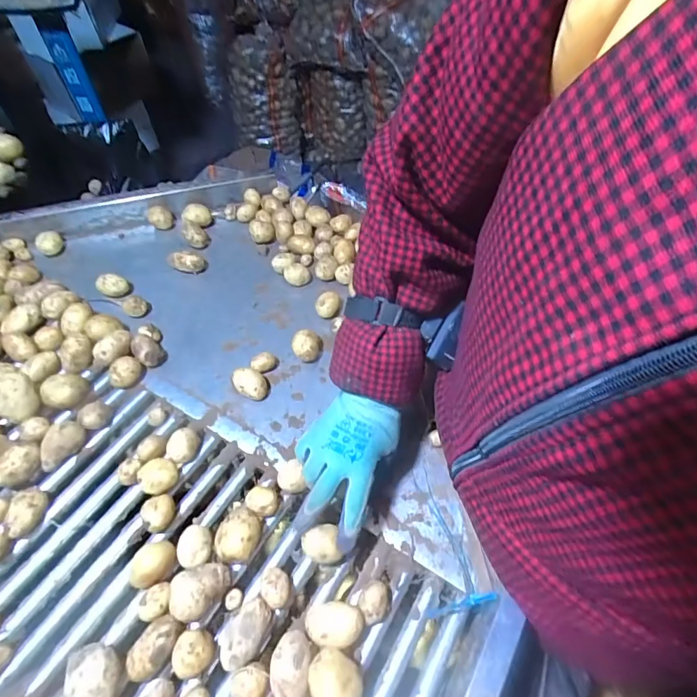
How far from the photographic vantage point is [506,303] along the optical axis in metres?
0.248

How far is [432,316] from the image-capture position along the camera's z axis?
436 mm

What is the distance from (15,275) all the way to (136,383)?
287mm

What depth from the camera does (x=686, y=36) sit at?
148mm

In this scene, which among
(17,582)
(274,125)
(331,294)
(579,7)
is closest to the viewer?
(579,7)

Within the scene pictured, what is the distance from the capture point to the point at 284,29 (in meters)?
1.472

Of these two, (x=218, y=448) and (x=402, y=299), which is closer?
(x=402, y=299)

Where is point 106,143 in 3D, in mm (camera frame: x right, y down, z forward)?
(-578, -489, 1058)

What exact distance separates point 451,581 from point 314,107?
1.671 meters

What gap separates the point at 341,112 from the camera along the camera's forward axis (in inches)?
65.67

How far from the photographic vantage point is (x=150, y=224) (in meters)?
0.762

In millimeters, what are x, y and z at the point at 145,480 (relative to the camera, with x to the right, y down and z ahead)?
(-227, 148, 496)

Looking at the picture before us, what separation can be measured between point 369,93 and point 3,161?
1.250 m

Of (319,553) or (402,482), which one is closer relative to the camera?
(319,553)

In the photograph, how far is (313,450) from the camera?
0.463m

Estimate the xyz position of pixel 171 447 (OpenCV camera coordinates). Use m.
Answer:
(-0.209, 0.117, 0.523)

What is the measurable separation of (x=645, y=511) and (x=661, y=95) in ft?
0.516

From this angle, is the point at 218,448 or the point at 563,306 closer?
the point at 563,306

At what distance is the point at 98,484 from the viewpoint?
522 mm

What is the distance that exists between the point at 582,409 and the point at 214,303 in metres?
0.598

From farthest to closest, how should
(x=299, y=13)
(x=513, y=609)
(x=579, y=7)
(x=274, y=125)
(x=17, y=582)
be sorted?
(x=274, y=125), (x=299, y=13), (x=17, y=582), (x=513, y=609), (x=579, y=7)

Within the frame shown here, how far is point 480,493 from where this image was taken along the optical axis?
1.166 ft

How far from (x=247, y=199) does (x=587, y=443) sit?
2.302 feet
